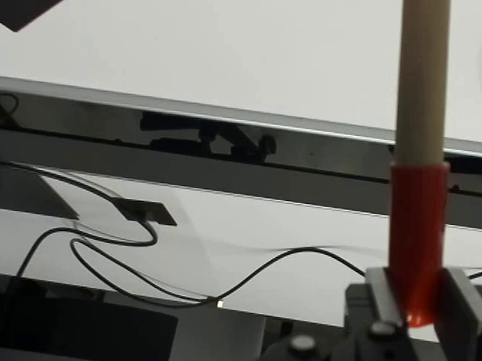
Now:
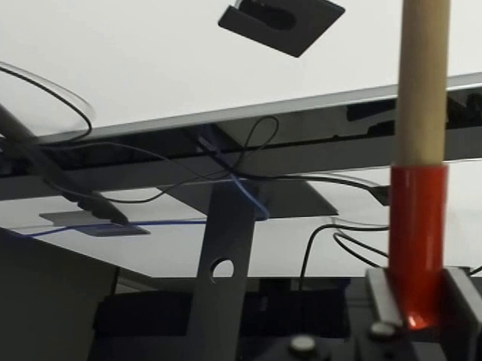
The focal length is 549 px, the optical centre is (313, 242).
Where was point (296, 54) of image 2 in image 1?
[13, 27]
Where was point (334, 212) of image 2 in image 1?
[74, 216]
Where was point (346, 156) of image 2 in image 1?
[84, 158]
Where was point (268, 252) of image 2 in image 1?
out of view
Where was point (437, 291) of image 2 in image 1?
on the gripper
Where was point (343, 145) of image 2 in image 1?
[84, 145]
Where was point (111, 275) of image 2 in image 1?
out of view
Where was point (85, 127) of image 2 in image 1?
out of view
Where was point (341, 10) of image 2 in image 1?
out of view
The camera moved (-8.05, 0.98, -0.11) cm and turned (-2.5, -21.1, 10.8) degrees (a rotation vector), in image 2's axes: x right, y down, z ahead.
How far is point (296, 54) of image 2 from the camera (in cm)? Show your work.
In image 1: (13, 27)
Lens distortion: small
Corrected for the turn = (13, 27) rotated by (2.5, 21.1, -10.8) degrees = (205, 64)
Disparity in x = 205 - 296 = -91 px
Pixels from centre = 205 - 313 = -108 px
Depth = (focal length * move right - pixels from centre * move ahead) / disparity = (549 * (-8.05) - (-108) * (-0.11)) / (-91) = (-4419.45 - 11.88) / (-91) = -4431.33 / (-91) = 48.7 cm
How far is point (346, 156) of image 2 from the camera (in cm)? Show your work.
In image 1: (84, 158)
Lens distortion: small
Corrected for the turn = (84, 158) rotated by (2.5, 21.1, -10.8) degrees = (284, 164)
Disparity in x = 284 - 346 = -62 px
Pixels from centre = 284 - 313 = -29 px
Depth = (focal length * move right - pixels from centre * move ahead) / disparity = (549 * (-8.05) - (-29) * (-0.11)) / (-62) = (-4419.45 - 3.19) / (-62) = -4422.64 / (-62) = 71.3 cm
